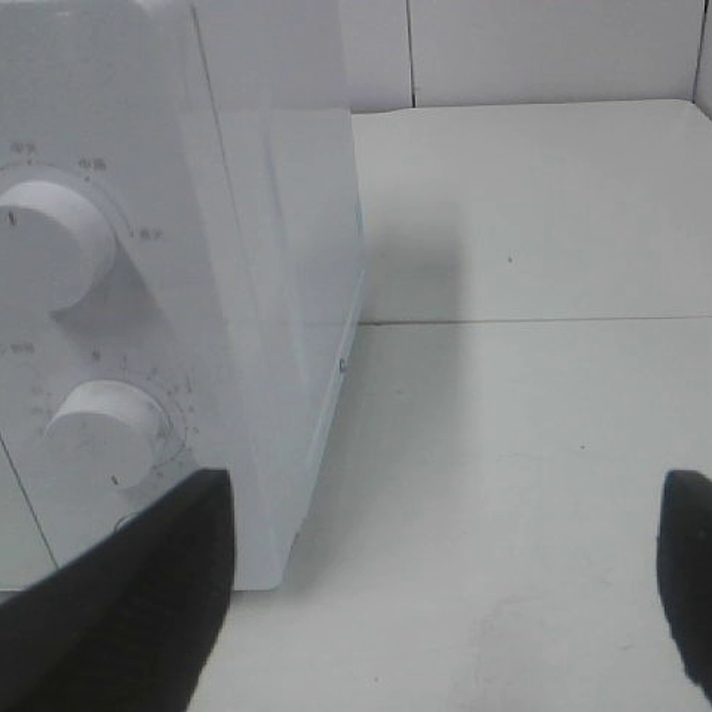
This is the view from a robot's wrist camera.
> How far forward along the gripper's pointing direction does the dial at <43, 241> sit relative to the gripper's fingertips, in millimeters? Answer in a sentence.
The fingertips would draw even with the dial at <43, 241> after a forward move of 115 millimeters.
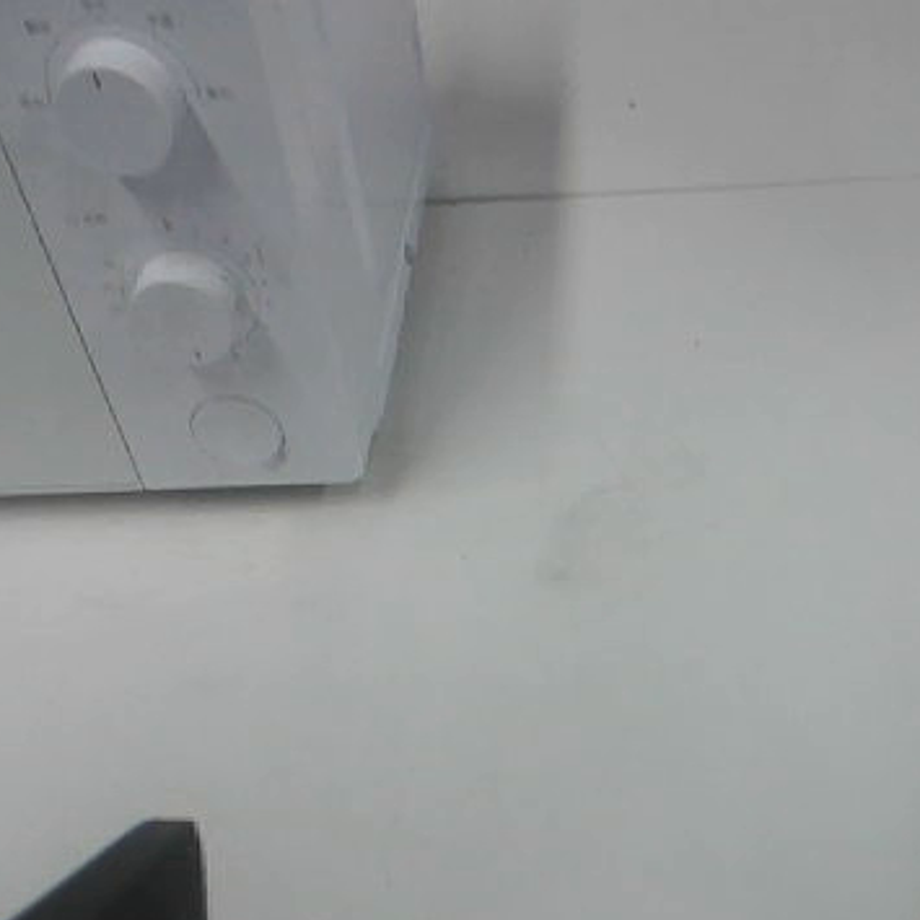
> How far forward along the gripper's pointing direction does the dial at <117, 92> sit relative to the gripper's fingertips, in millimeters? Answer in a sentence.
The fingertips would draw even with the dial at <117, 92> after a forward move of 326 millimeters.
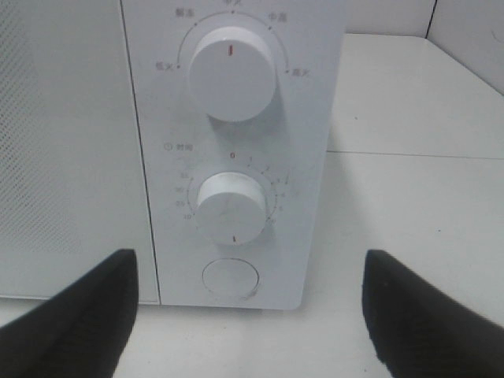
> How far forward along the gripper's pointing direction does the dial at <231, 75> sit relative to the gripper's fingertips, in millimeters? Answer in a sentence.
The fingertips would draw even with the dial at <231, 75> after a forward move of 68 millimeters.
